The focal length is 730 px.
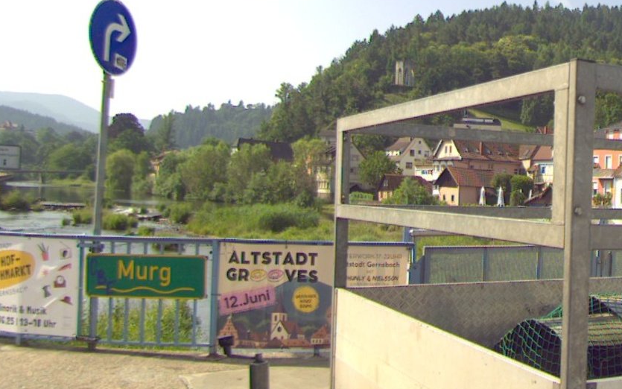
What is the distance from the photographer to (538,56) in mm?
1561

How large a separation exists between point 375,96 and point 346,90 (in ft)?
1.10

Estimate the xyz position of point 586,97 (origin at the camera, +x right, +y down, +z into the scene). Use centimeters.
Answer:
(63, -22, 161)

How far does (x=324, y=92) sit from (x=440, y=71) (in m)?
1.11

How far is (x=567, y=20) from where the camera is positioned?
1523 millimetres

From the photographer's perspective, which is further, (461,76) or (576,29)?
(461,76)

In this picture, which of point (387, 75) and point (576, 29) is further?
point (387, 75)

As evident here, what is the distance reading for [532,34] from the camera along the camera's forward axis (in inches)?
65.5

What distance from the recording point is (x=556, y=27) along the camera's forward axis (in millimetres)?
1672

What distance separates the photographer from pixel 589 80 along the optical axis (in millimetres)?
1675

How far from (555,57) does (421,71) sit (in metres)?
0.83

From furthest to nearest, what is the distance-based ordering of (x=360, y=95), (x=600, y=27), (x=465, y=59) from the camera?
(x=360, y=95) → (x=465, y=59) → (x=600, y=27)

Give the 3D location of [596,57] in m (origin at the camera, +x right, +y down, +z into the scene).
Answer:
(0.67, -0.31, 1.63)

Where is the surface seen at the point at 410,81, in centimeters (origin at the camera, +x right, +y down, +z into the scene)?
(33, -36, 243)

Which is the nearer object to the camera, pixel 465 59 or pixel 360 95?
pixel 465 59

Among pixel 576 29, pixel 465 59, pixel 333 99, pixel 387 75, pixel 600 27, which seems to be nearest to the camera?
pixel 600 27

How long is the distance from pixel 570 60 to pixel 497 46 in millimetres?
431

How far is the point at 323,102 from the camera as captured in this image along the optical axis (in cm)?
330

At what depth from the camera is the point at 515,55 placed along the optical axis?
1864mm

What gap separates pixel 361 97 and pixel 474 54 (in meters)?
0.95

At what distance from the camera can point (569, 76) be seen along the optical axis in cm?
154

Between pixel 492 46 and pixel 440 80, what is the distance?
0.99 feet

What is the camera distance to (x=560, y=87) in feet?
4.96
